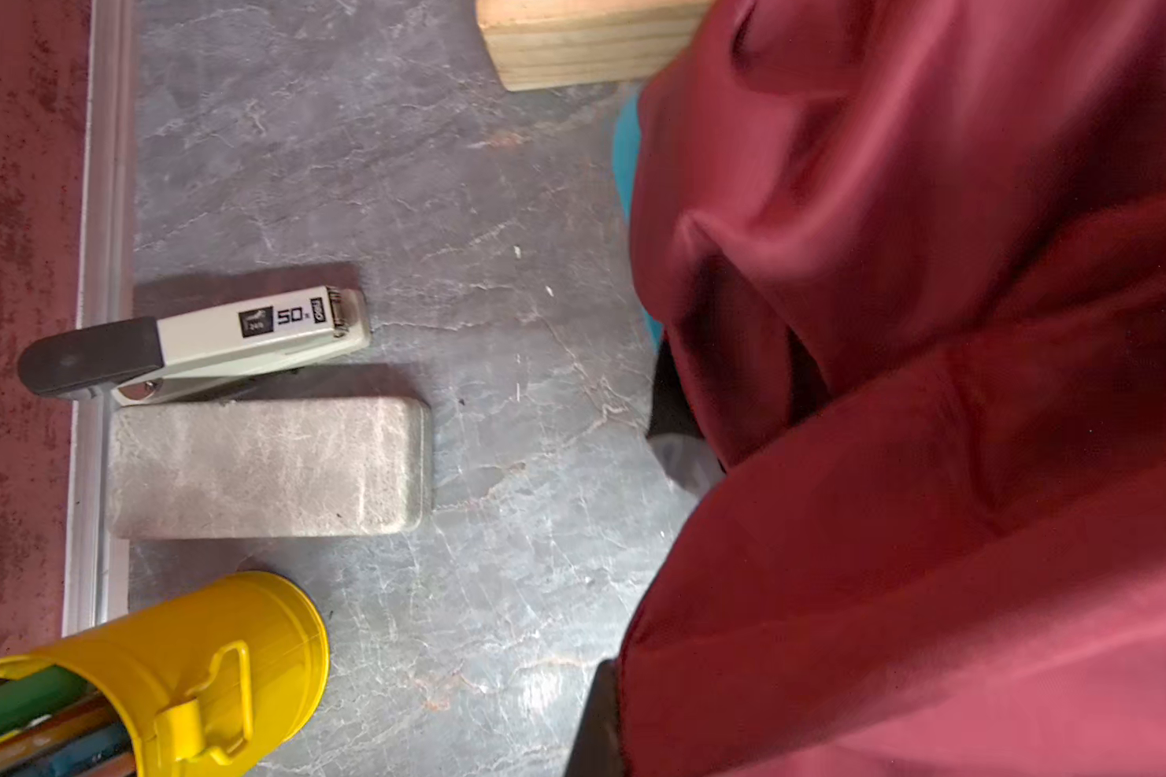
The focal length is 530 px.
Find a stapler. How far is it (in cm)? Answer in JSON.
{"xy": [198, 349], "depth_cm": 26.5}
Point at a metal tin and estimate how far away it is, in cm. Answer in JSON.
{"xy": [261, 467], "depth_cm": 27.2}
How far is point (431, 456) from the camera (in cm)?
30.1
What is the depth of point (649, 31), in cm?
27.7
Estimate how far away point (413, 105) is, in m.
0.319
